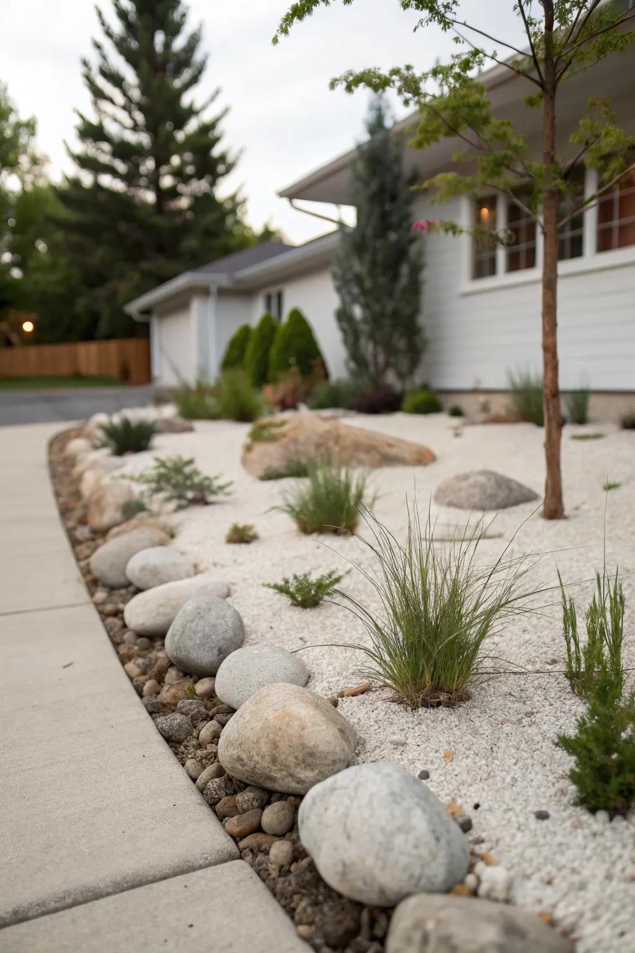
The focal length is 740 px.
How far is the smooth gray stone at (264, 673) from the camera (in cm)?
261.7
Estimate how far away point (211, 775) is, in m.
2.266
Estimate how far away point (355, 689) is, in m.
2.559
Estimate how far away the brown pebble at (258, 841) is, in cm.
196.5
